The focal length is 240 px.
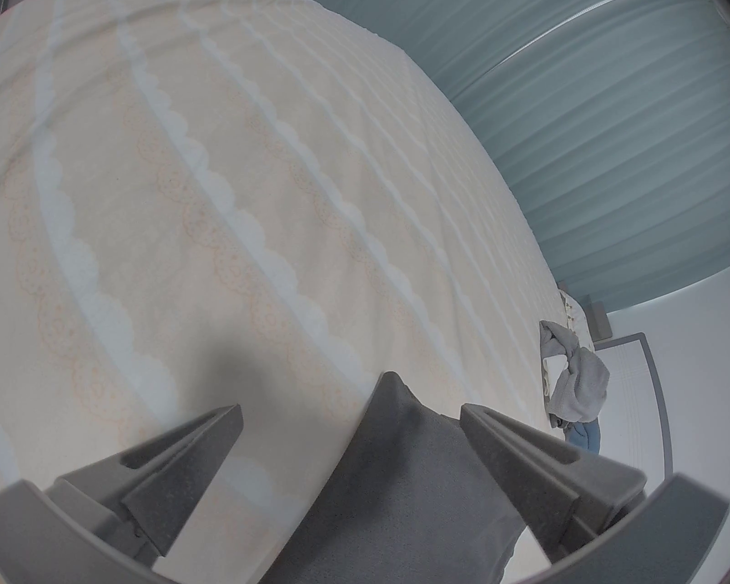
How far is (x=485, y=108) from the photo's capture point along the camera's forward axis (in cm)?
102.0

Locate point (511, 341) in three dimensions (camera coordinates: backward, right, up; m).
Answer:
(-0.311, 0.213, -0.071)

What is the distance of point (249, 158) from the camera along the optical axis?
0.412 ft

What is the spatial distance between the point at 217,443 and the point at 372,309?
4.44 inches

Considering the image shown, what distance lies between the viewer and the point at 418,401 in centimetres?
15.2

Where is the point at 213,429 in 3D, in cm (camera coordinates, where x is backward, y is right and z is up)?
(-6.4, -5.1, -4.7)

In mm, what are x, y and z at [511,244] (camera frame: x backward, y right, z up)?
(-518, 355, 116)

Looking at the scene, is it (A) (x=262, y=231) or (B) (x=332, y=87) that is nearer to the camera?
(A) (x=262, y=231)

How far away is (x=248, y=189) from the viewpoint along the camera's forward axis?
119mm

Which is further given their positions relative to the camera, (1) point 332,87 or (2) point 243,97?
(1) point 332,87

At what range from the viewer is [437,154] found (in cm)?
35.8

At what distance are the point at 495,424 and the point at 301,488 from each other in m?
0.090

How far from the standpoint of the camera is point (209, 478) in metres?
0.056

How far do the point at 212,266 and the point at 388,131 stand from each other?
10.82 inches

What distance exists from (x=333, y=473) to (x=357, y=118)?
1.030 ft

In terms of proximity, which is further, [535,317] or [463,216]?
[535,317]

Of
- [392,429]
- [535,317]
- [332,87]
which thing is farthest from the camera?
[535,317]

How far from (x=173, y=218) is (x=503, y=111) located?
60.89 inches

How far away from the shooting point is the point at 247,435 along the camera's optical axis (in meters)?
0.083

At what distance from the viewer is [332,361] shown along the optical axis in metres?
0.122

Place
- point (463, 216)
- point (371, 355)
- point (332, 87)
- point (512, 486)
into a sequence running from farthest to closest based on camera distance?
1. point (463, 216)
2. point (332, 87)
3. point (371, 355)
4. point (512, 486)

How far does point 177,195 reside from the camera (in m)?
0.091

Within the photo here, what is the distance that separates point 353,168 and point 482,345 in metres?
0.221
